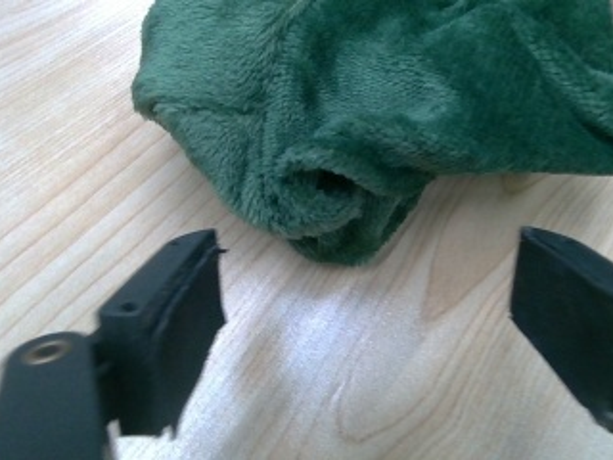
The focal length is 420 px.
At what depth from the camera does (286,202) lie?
10.5 centimetres

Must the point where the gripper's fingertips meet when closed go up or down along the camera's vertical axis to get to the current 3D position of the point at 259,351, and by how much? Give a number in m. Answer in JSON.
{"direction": "down", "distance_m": 0.030}

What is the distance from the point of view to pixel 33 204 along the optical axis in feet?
0.513

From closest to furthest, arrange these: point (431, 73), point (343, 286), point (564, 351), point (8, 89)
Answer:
point (564, 351) → point (431, 73) → point (343, 286) → point (8, 89)

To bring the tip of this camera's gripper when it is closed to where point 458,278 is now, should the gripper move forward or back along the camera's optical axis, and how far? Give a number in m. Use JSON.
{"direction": "forward", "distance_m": 0.021}

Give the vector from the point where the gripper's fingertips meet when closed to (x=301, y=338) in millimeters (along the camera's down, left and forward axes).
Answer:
(26, 16, 16)

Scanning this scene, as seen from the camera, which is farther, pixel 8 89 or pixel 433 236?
pixel 8 89

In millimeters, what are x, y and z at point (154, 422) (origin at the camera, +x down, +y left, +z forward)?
(31, 25, 68)

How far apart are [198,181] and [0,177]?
77 millimetres

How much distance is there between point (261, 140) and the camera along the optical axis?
0.109 m

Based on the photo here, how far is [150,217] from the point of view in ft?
0.494

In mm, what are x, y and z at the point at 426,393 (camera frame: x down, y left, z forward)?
(48, -35, 120)

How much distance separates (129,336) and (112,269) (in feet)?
0.286

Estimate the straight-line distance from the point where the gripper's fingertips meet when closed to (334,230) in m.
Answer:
0.012

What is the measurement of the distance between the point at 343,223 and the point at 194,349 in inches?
2.01

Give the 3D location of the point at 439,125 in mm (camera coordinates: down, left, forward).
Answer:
(-25, -32, 97)

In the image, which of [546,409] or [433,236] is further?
[433,236]

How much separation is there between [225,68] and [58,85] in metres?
0.113

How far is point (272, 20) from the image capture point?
109 millimetres

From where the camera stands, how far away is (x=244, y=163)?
110 millimetres

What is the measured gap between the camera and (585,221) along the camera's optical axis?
0.139 meters

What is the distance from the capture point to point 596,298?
0.069 metres

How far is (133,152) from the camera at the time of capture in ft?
0.536

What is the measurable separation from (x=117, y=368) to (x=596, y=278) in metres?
0.081

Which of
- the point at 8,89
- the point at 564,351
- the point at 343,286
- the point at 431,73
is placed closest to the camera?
the point at 564,351

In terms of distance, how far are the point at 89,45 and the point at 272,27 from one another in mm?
125

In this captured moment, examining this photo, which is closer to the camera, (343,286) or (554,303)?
(554,303)
